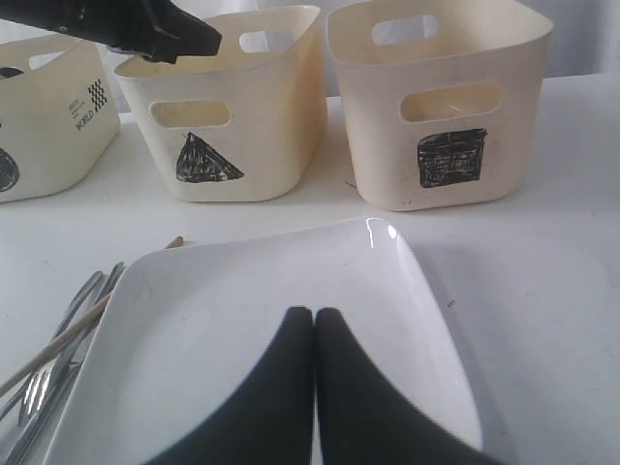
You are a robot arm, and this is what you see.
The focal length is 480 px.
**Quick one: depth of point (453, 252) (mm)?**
Somewhere near 356 millimetres.

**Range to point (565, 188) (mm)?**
Looks like 400 millimetres.

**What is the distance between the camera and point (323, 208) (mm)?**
428 millimetres from the camera.

